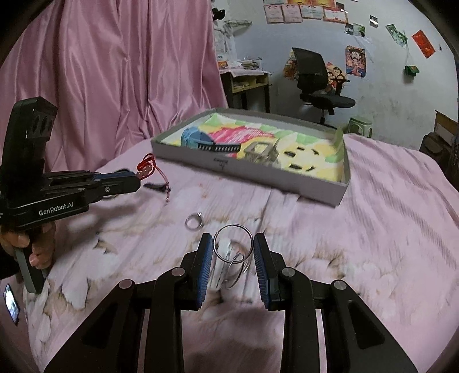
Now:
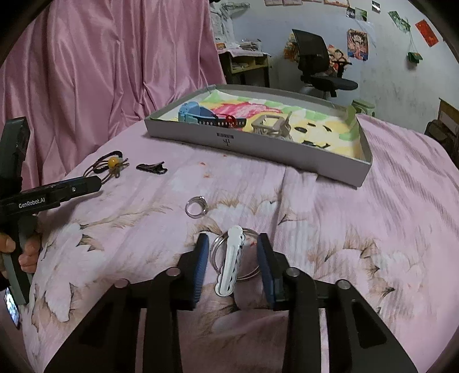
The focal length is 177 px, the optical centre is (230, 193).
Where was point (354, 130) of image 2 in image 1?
[340, 152]
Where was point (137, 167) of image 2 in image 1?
[144, 185]
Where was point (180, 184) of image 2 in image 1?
[181, 202]
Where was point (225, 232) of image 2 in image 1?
[216, 244]
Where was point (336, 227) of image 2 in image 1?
[307, 240]
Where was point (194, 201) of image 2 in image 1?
[192, 217]
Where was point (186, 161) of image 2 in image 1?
[187, 182]
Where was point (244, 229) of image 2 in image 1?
[232, 241]
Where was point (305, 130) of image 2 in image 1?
[294, 154]
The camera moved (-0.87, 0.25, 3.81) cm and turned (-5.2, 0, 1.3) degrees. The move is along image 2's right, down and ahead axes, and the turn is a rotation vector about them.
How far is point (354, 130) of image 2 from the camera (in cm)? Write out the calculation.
Match in image 1: (340, 152)
Lens distortion: too large to triangulate
Depth: about 24.2 cm
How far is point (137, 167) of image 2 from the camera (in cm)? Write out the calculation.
Match in image 1: (144, 185)
Lens distortion: too large to triangulate
Depth: about 21.4 cm
